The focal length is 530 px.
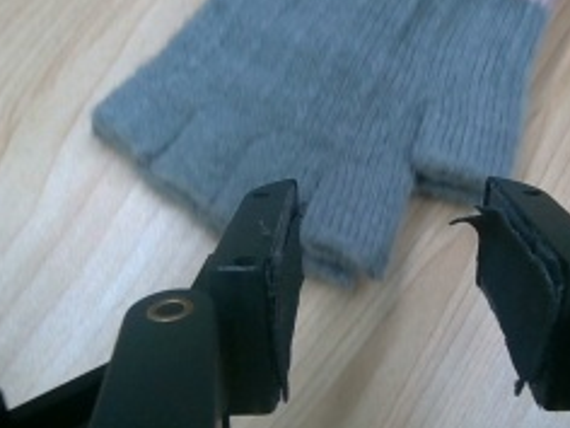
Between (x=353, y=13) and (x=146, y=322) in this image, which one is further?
(x=353, y=13)

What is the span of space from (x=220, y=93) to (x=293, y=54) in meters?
0.027

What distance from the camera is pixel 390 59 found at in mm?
171

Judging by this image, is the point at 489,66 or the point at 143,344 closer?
the point at 143,344

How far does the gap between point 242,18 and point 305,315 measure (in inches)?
3.94

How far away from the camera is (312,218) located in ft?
0.495

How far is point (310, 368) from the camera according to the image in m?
0.144

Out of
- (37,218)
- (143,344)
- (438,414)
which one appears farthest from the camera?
(37,218)

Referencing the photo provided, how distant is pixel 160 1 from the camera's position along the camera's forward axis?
19.4 centimetres

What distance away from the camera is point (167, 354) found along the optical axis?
0.067 m

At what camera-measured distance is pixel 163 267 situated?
0.158 meters

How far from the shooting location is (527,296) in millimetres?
83

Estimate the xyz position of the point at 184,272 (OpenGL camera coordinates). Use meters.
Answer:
(-0.028, -0.017, -0.156)

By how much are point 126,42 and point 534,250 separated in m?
0.156

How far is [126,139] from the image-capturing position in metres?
0.167

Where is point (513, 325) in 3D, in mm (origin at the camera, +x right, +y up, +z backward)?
(41, -20, -89)

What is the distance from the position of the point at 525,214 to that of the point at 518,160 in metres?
0.086

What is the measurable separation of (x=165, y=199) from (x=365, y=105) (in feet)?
0.225

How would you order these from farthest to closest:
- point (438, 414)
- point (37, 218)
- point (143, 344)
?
1. point (37, 218)
2. point (438, 414)
3. point (143, 344)

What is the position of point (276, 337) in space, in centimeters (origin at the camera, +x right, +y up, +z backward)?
(-0.1, -1.9, -8.1)

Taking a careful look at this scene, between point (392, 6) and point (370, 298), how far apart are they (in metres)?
0.099

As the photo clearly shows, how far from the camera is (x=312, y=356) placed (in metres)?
0.145

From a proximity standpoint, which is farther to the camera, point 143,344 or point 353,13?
point 353,13
